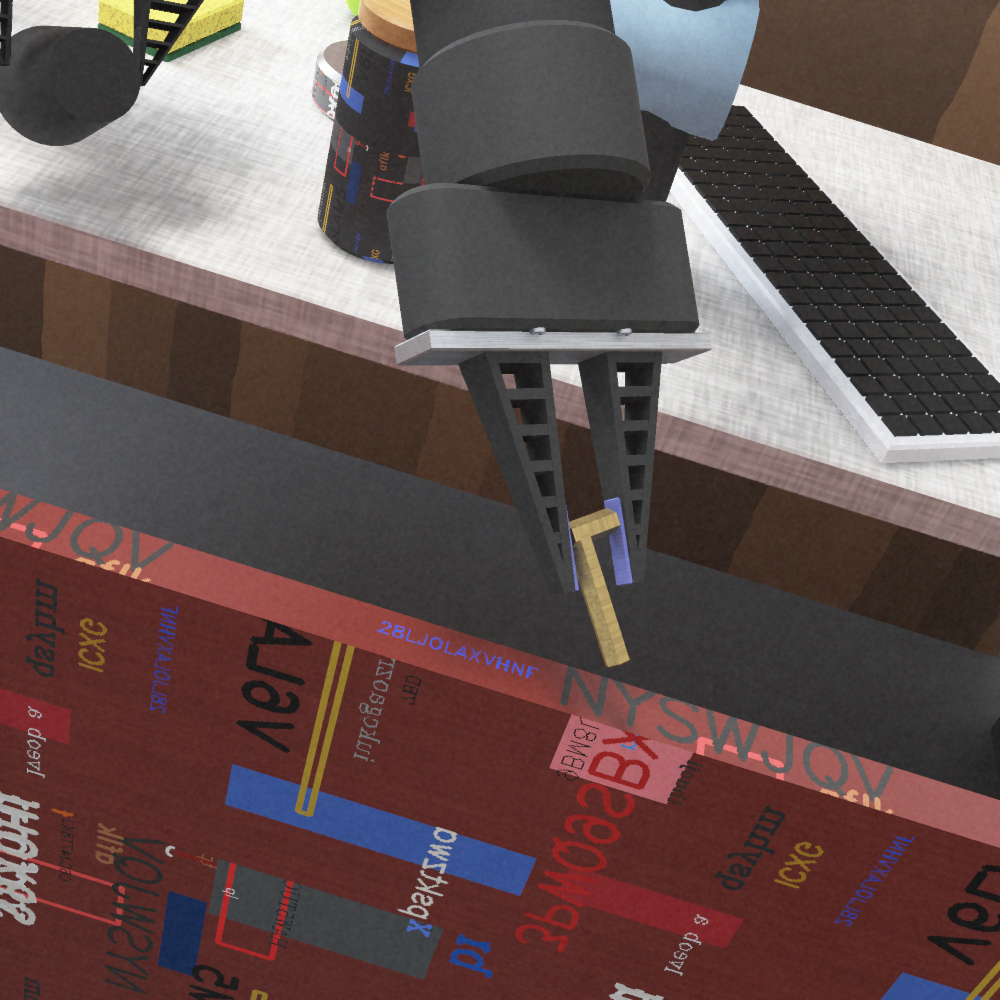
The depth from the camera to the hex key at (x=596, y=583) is 41 cm.
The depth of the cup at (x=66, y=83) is 68 cm.
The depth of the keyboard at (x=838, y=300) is 91 cm.
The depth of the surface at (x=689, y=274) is 44 cm.
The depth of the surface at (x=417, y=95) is 42 cm.
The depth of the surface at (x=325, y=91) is 95 cm.
